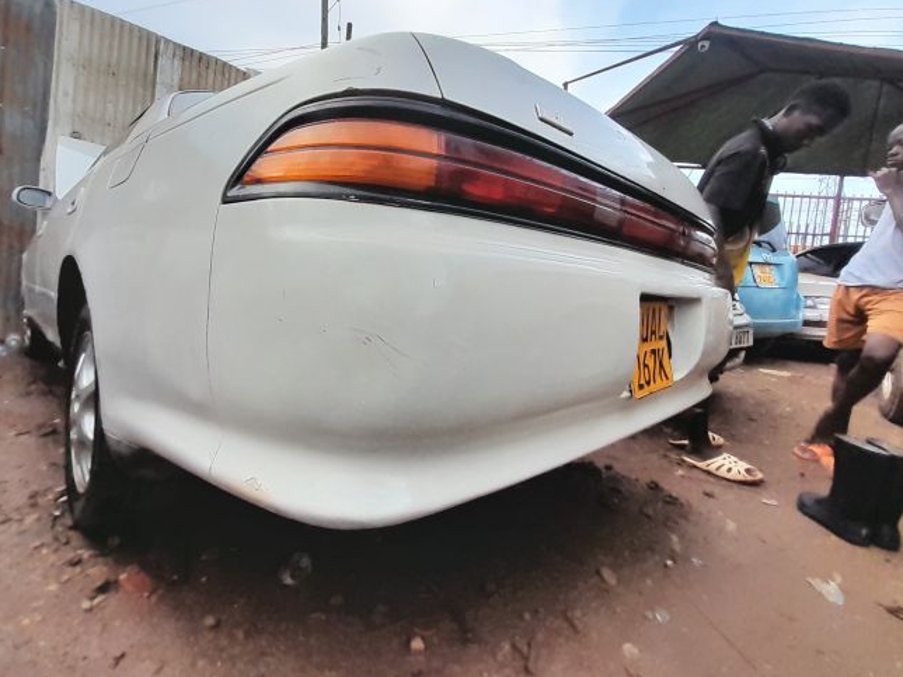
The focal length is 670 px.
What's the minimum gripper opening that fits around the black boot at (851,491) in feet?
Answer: approximately 0.9 ft
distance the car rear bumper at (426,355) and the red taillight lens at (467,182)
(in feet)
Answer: approximately 1.2 ft
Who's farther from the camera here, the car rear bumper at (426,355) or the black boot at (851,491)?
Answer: the black boot
